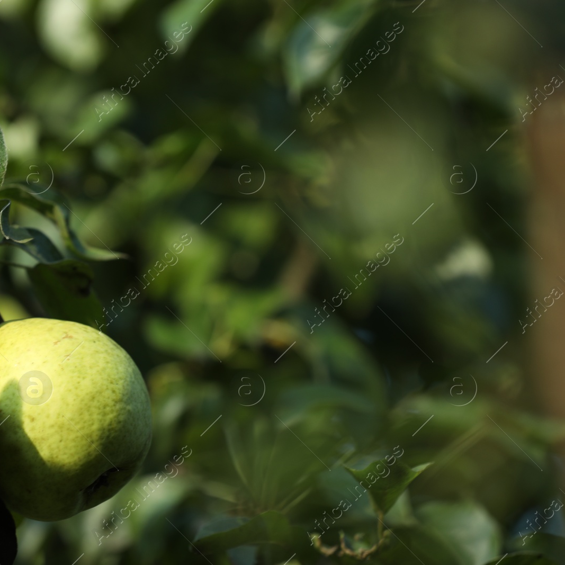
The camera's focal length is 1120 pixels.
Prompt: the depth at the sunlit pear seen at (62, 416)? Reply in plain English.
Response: The photo places the sunlit pear seen at (62, 416) at a depth of 403 mm.

